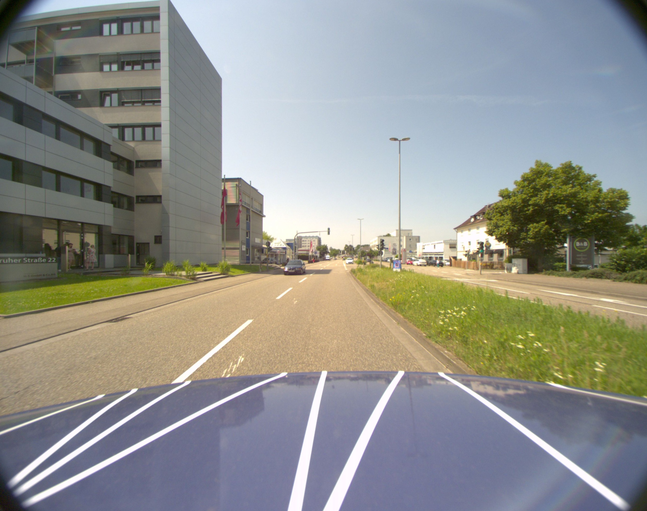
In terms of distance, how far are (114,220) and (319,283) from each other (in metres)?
18.6

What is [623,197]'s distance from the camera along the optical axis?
16.3m

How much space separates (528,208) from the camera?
2260cm

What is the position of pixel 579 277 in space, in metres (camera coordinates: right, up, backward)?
(19.29, -1.48, -17.21)

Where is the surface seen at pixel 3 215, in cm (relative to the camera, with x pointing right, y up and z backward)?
(-1740, 230, -1229)

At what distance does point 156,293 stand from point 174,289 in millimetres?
1082

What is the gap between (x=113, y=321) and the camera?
20.1 feet

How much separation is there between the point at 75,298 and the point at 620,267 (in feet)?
96.8

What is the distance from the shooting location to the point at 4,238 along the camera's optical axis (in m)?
12.4

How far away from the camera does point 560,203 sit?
19.6 m

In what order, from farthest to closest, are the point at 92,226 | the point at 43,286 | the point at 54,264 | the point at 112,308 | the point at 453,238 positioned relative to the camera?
1. the point at 453,238
2. the point at 92,226
3. the point at 54,264
4. the point at 43,286
5. the point at 112,308

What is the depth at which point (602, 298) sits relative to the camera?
33.4ft

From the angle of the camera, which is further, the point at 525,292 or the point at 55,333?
the point at 525,292

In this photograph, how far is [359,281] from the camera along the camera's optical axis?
13.6 metres

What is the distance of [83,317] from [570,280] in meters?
26.3

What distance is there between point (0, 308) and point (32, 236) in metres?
11.0

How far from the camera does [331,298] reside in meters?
9.13

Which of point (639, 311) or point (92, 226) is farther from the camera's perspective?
point (92, 226)

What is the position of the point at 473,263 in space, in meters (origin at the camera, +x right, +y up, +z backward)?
(27.34, -1.04, -41.79)

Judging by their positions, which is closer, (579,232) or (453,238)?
(579,232)

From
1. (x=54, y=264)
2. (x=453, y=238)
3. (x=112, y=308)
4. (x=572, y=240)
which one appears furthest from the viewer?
(x=453, y=238)

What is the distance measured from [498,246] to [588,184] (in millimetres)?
26914

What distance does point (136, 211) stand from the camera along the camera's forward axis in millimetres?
20922
